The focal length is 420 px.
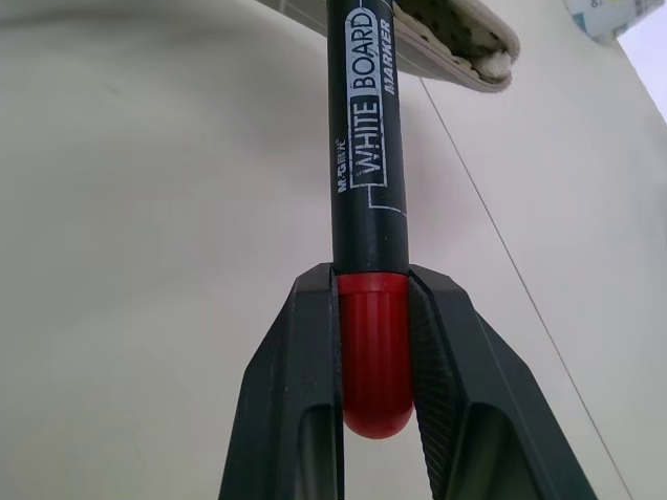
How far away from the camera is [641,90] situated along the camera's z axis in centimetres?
50.3

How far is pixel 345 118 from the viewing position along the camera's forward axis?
9.2 centimetres

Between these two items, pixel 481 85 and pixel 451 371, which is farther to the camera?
pixel 481 85

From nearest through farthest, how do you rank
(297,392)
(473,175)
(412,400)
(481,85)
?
(297,392)
(412,400)
(481,85)
(473,175)

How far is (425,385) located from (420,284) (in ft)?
0.065

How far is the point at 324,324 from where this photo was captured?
0.224 feet

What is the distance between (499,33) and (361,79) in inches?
4.35

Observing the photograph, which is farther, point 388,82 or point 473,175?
point 473,175

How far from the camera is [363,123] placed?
9.1 centimetres

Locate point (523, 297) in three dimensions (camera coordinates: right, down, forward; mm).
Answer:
(122, 30, 267)

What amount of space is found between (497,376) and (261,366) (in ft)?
0.117

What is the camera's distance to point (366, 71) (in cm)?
9.3

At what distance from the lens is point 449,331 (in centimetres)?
6.8

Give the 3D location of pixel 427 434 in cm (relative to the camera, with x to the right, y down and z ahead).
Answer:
(1.6, 3.2, 7.2)

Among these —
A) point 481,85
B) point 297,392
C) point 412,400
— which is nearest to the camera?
point 297,392

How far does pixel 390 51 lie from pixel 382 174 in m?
0.031

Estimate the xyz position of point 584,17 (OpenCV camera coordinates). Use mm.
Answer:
(287, -266, 472)

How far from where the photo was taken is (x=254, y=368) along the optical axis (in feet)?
0.213

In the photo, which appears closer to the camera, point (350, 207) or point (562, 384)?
point (350, 207)

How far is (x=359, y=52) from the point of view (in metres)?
0.094

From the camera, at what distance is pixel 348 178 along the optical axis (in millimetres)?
91
